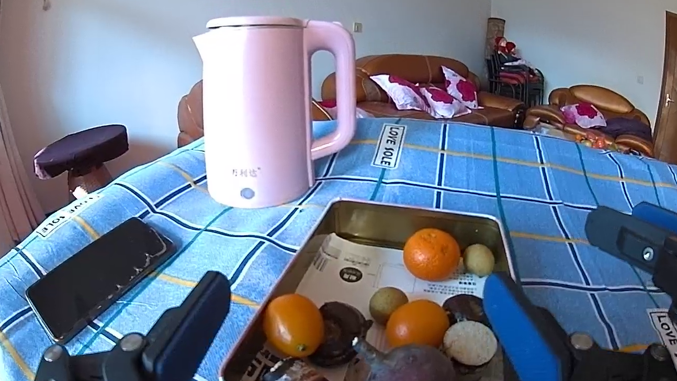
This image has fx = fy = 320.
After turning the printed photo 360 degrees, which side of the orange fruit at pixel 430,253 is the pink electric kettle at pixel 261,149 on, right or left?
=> left
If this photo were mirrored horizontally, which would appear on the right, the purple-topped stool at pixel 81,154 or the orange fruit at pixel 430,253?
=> the purple-topped stool
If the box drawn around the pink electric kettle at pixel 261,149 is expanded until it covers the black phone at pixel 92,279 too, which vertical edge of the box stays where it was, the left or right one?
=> right
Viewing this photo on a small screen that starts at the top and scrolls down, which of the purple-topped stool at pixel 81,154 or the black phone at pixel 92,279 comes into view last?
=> the black phone
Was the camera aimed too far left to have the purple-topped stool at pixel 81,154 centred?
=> no
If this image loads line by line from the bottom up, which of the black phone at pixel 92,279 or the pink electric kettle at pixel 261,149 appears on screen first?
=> the black phone
